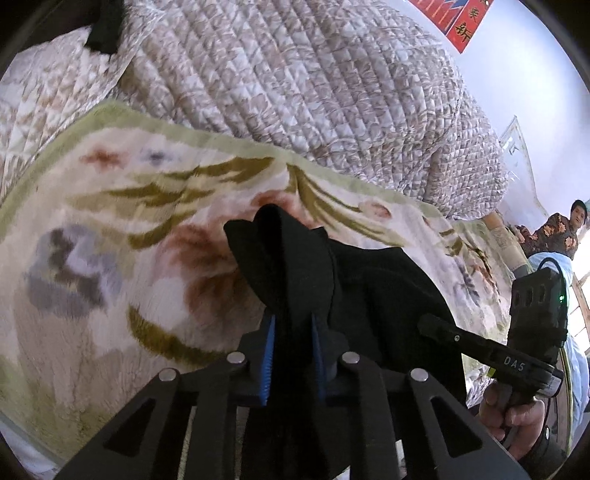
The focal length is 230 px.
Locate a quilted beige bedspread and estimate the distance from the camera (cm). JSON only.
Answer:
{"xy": [313, 81], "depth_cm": 37.2}

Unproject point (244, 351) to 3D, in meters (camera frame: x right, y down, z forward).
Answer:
(-0.019, 0.039, 0.083)

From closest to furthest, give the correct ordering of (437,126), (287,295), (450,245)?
1. (287,295)
2. (437,126)
3. (450,245)

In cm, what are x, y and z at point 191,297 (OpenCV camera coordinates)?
(-8.1, 3.5, 17.0)

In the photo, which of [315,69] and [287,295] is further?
[315,69]

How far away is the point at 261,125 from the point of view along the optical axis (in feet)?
1.307

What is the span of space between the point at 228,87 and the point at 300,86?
147 mm

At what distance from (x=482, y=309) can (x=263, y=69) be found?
68.1 cm

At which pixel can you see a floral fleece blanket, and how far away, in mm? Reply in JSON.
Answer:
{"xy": [110, 221], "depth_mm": 162}

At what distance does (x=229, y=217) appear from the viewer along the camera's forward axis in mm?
246

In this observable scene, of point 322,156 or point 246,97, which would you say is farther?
point 322,156

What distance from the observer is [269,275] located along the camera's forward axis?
0.147 metres

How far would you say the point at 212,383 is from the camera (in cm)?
6.2

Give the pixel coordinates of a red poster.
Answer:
(453, 18)

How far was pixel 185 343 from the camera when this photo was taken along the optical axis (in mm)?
141

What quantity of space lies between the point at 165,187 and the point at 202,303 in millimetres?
150

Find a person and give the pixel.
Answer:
(564,229)

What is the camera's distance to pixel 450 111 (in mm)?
402

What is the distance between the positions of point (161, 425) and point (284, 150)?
44.4cm

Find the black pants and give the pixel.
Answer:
[368, 288]

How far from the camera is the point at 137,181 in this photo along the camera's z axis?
0.679ft

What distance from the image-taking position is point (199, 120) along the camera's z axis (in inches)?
14.02
